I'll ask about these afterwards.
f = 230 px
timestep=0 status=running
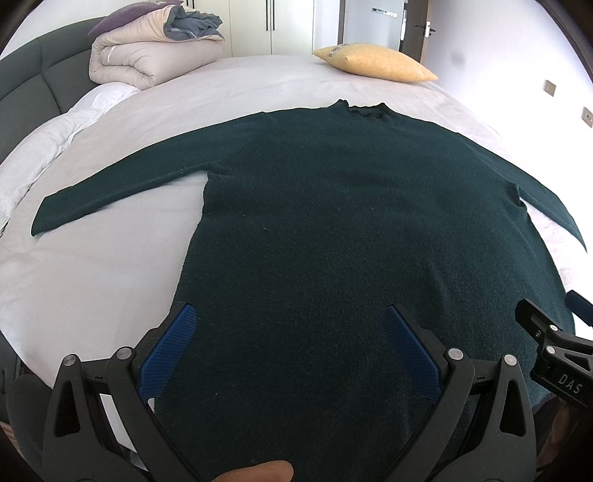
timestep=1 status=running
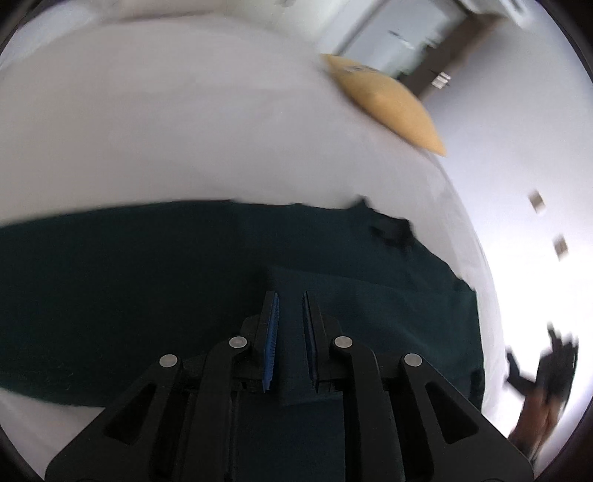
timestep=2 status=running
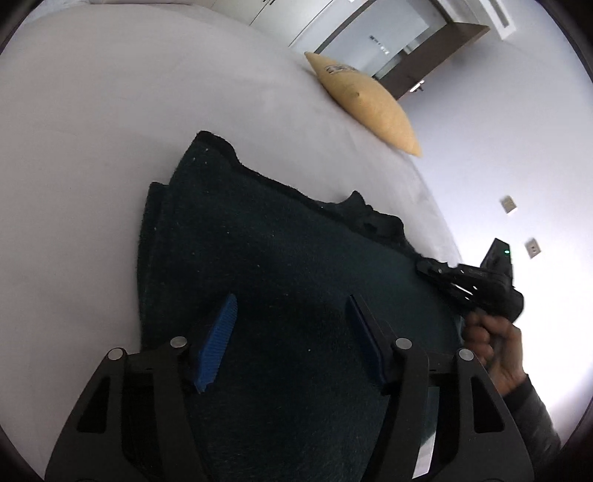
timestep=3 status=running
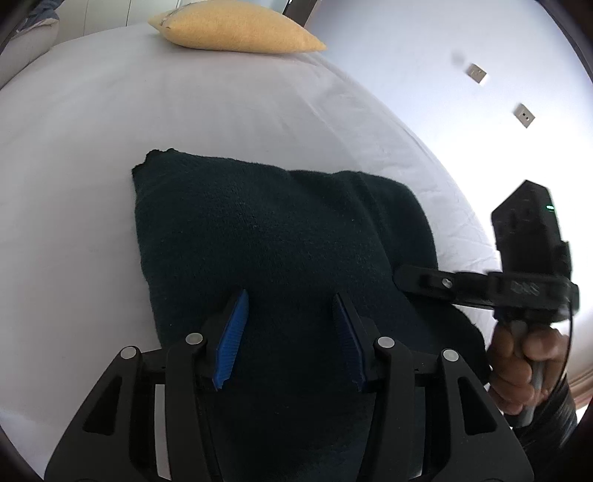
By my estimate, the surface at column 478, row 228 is 12.6 inches from the camera.
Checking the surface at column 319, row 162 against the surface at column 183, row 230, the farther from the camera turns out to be the surface at column 319, row 162.
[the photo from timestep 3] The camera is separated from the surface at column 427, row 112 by 46.0 inches.
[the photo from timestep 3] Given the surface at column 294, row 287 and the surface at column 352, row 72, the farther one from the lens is the surface at column 352, row 72.
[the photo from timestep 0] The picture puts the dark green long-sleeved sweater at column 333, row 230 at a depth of 7.5 inches.
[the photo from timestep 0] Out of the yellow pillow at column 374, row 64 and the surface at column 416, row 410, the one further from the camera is the yellow pillow at column 374, row 64.
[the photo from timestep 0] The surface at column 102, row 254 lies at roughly 7.1 inches from the camera.
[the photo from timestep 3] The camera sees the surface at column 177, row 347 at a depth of 2.6 inches.
